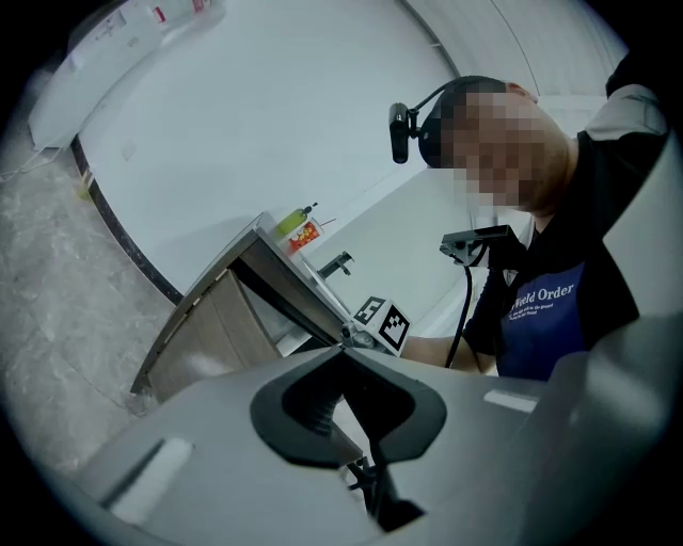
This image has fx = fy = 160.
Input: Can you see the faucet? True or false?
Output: true
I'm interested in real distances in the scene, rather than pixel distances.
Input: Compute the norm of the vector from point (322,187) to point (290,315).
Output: 66.9 centimeters
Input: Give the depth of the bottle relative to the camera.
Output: 63.6 centimeters
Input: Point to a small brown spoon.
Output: not in frame
